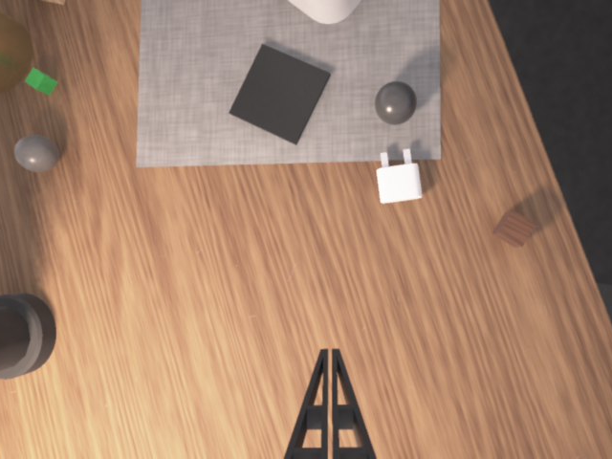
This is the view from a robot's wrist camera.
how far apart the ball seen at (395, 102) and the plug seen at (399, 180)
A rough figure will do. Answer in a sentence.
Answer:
The 3D distance between the ball seen at (395, 102) and the plug seen at (399, 180) comes to 7 cm.
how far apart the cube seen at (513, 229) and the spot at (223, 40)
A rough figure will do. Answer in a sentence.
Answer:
The 3D distance between the cube seen at (513, 229) and the spot at (223, 40) comes to 35 cm.
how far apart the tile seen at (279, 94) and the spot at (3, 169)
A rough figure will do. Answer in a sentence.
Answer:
The 3D distance between the tile seen at (279, 94) and the spot at (3, 169) comes to 34 cm.
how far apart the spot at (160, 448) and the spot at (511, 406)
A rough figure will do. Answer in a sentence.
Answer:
The 3D distance between the spot at (160, 448) and the spot at (511, 406) comes to 35 cm.
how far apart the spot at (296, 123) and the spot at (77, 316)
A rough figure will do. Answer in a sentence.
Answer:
The 3D distance between the spot at (296, 123) and the spot at (77, 316) comes to 32 cm.
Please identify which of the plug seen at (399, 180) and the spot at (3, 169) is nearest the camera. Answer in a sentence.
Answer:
Of the plug seen at (399, 180) and the spot at (3, 169), nearest the camera position is the plug seen at (399, 180).
